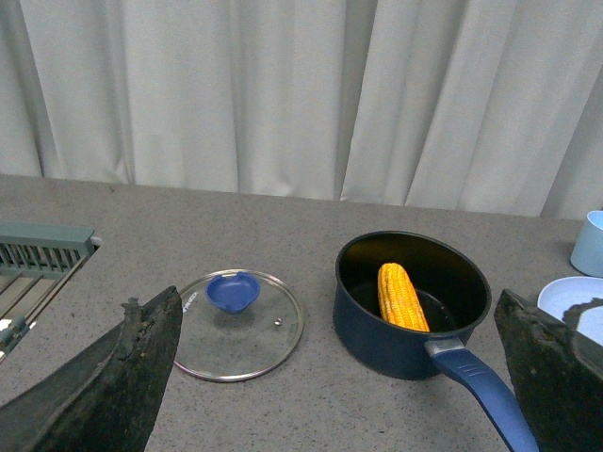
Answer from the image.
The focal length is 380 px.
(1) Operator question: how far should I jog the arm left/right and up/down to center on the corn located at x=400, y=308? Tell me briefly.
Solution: I'd say 10 centimeters right and 21 centimeters down.
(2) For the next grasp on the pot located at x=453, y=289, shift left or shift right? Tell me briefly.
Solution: Looks like right.
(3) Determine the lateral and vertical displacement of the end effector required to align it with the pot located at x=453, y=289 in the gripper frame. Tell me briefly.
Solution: The gripper should go 18 centimeters right and 23 centimeters down.
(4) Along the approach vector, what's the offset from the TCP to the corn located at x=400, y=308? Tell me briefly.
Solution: 24 centimeters more.
